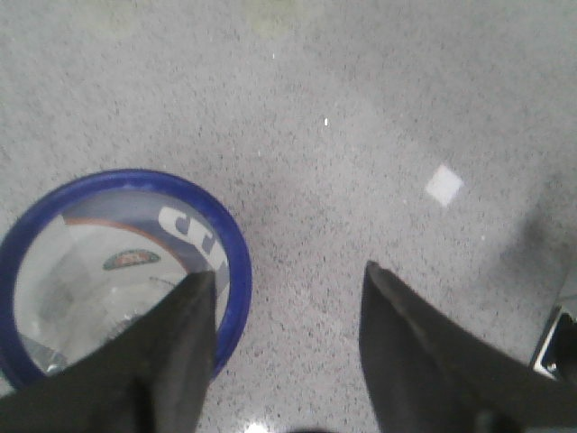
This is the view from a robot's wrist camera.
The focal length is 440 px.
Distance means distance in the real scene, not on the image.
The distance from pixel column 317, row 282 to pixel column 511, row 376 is 30.8 centimeters.
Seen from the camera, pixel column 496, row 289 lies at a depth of 41.8 centimeters.
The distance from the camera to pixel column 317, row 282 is 37.4 centimeters.
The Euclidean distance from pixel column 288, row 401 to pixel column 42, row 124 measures 29.6 centimeters.
